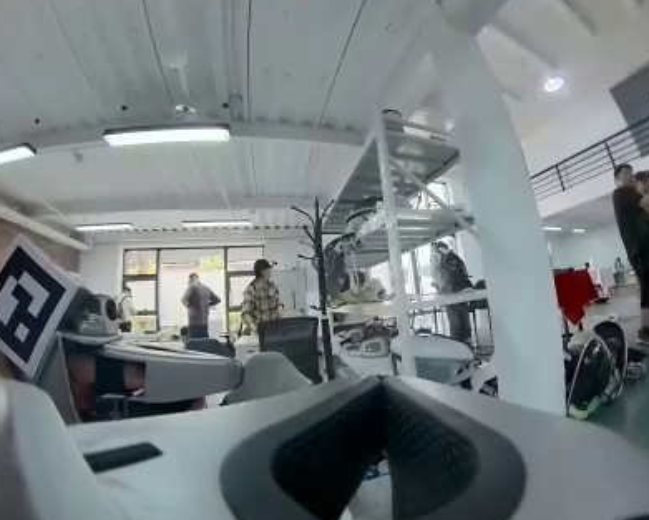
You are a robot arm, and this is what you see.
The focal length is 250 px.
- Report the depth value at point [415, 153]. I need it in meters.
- 1.2 m
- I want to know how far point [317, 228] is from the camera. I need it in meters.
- 1.5 m
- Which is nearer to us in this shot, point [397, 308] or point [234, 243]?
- point [397, 308]
